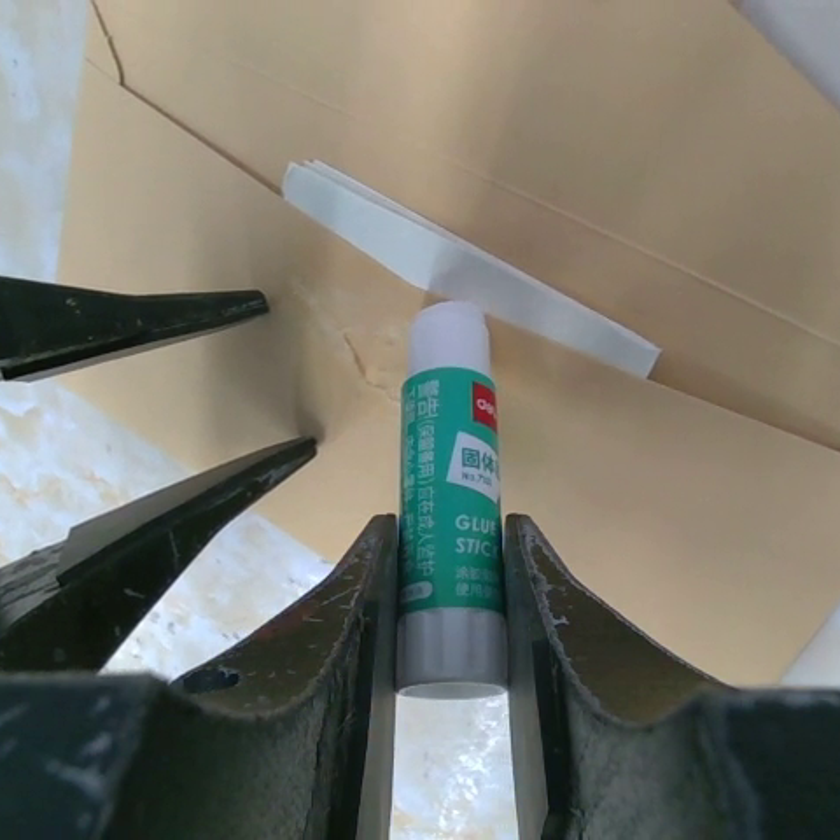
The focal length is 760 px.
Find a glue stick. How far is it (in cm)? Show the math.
Position in the image: (448, 324)
Edge pixels: (401, 499), (497, 499)
Size in the image = 497 − 401 = 96 px
Real size ≈ 1.8 cm
Distance from the camera = focal length × real size / size in the image = 760 × 1.8 / 96 = 14.2 cm
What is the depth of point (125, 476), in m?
0.235
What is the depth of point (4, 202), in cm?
22.3
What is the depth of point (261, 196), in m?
0.183
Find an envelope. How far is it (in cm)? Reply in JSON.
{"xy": [604, 135], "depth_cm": 14.6}
